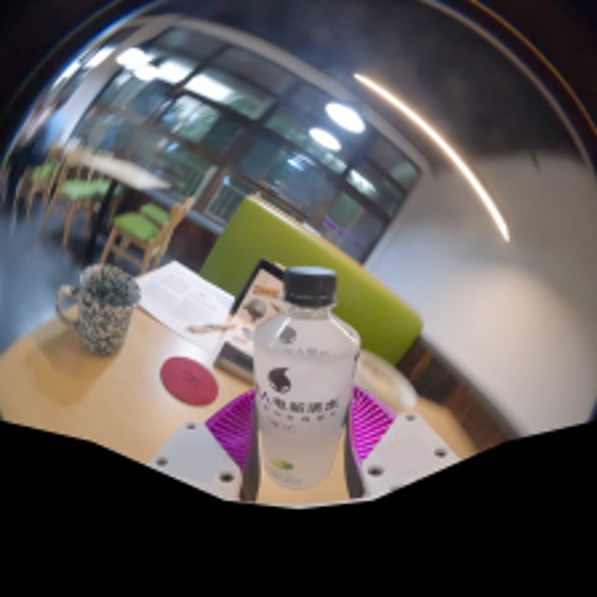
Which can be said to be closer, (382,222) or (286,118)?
(286,118)

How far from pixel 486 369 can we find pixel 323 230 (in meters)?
2.549

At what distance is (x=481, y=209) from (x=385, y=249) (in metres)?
1.529

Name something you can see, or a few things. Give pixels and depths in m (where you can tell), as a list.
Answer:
- pale bench (81,379)
- mug (99,307)
- water bottle (305,395)
- round red coaster (190,382): 0.280 m

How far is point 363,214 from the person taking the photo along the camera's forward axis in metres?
3.042

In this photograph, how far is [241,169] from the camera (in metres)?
2.536

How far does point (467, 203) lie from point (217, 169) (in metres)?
2.937

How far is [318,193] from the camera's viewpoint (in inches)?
111.62

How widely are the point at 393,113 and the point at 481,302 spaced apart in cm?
261.6

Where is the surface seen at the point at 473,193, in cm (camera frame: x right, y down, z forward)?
(183.7, -110.4, 174.5)

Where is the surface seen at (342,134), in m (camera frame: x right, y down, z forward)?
(0.571, -2.187, 2.530)

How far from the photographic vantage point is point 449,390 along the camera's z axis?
956 millimetres

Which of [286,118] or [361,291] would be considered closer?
[361,291]

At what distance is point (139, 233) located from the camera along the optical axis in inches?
52.82

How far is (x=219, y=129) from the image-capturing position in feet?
7.376

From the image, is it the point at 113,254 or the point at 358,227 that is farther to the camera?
the point at 358,227

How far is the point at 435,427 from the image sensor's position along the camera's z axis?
65.9 cm

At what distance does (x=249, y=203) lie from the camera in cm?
107.9
